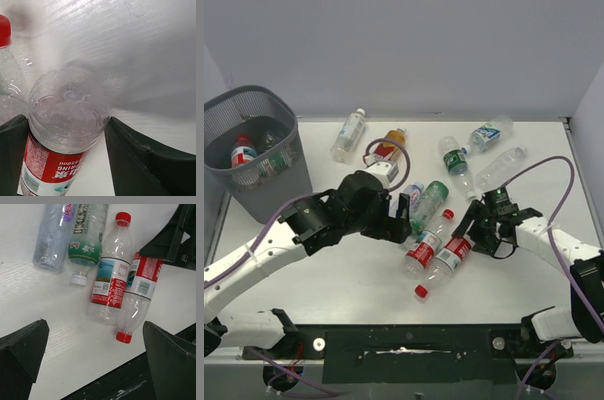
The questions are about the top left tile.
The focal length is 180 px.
Q1. How far would I have to move to get from the surface at (36,43) to the white table at (163,61) in a straight line, in mm?
A1. 109 millimetres

Q2. Pick the farther one: the surface at (155,186) or the white table at (163,61).
A2. the white table at (163,61)

Q3. Give the depth of the surface at (162,90) relative to the camera. In mm, please.
A3. 146 millimetres

Q4. In terms of depth, which comes first from the camera: the surface at (36,43) or the surface at (120,126)?
A4. the surface at (120,126)

Q5. What distance separates the surface at (114,141) from the camera, in mm?
A5. 123 millimetres

Q6. So how far away from us is the surface at (28,68) in this picture, in mm?
A6. 175 millimetres

Q7. What is the distance between the camera and the surface at (26,36), in mm?
A7. 156 millimetres

